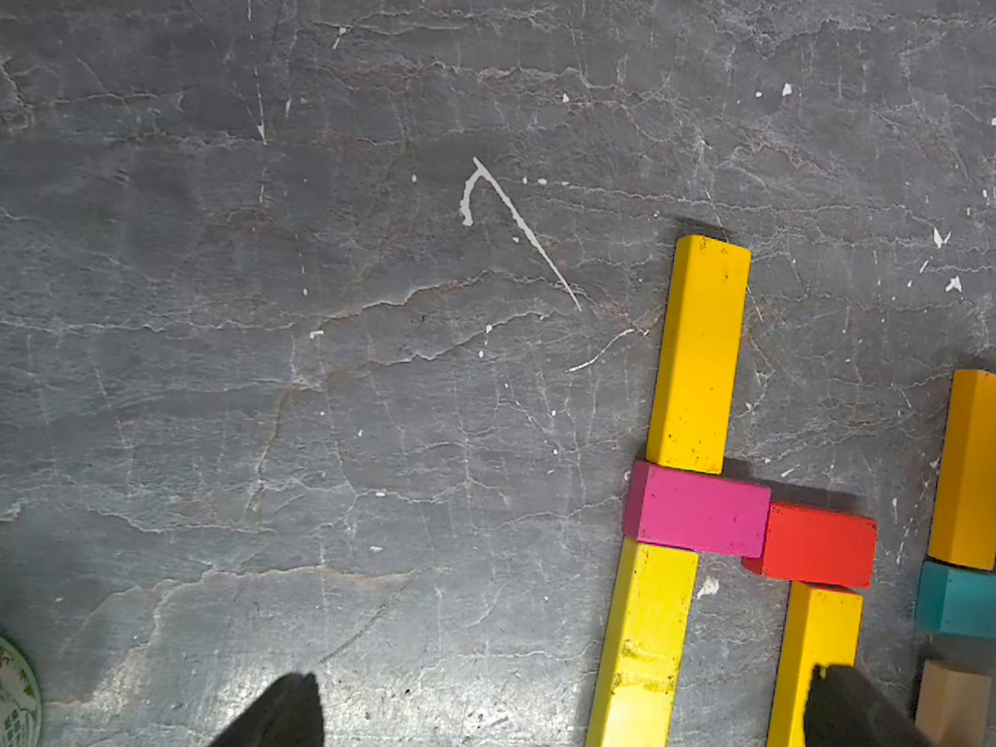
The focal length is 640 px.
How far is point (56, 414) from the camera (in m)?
0.20
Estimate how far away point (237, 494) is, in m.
0.22
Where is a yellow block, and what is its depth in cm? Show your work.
Location: (983, 404)
Opposite edges: (959, 566), (987, 373)
Apparent size = √((987 − 959)² + (566 − 373)²) = 195 px
Actual size ≈ 9.1 cm
Depth = focal length × actual size ÷ apparent size = 640 × 9.1 ÷ 195 = 29.9 cm
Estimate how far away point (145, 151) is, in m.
0.21
